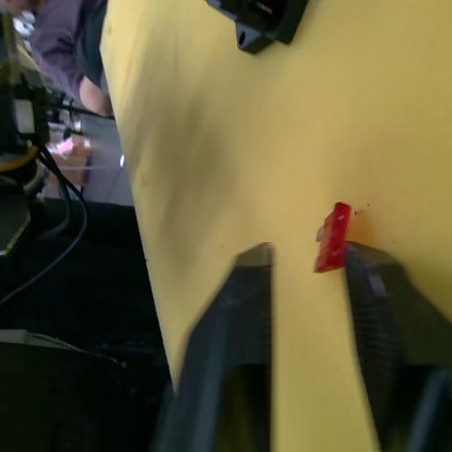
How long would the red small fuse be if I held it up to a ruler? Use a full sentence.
At full length, the red small fuse measures close to 0.7 in.
